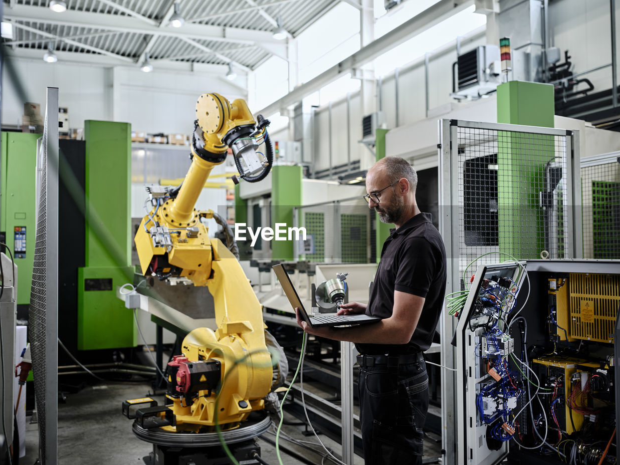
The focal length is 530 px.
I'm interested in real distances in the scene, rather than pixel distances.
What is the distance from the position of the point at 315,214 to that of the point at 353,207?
1.82ft

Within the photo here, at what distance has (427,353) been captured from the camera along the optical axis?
436 cm

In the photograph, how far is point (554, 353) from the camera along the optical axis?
9.53ft

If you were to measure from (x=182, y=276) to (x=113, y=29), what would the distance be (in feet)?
28.8

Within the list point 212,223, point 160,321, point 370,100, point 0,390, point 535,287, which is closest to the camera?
point 0,390

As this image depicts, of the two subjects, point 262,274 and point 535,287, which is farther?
point 262,274

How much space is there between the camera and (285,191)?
7357 millimetres

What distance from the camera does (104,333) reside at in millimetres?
5711

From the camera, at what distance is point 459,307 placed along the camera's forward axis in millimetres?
2543

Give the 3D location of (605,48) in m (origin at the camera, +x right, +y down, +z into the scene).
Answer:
(3.13, -1.94, 5.61)

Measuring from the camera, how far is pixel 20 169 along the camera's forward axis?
538cm

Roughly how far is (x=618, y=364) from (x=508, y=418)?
0.59m

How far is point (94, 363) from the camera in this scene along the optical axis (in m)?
5.81

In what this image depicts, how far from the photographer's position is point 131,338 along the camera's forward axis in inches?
229

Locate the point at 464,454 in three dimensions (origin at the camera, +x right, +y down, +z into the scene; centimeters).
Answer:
(69, 99, 236)

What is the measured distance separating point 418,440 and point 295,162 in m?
10.1

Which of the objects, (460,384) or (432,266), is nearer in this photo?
(432,266)

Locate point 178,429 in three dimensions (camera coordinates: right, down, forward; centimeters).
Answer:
(-75, 113, 305)

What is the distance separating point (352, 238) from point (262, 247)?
1807mm

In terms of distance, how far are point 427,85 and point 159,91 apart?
7746 mm

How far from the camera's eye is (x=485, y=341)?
2.45 meters

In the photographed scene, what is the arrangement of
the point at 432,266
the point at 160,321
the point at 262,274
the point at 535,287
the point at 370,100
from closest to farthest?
the point at 432,266 < the point at 535,287 < the point at 160,321 < the point at 262,274 < the point at 370,100

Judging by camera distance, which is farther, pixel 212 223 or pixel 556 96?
pixel 212 223
